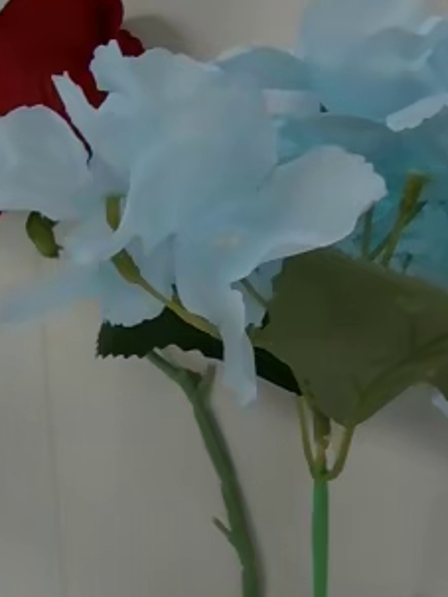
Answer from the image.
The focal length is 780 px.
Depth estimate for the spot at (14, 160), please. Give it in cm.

The spot at (14, 160) sits about 18.6 cm away.

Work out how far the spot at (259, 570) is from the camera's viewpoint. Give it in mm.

It's 275 mm away.

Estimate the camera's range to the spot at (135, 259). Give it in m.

0.152 m.

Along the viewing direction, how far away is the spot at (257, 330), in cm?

Somewhere near 16.4 cm.

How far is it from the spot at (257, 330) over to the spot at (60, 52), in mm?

Approximately 130 mm.

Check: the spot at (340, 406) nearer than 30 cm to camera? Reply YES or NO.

YES

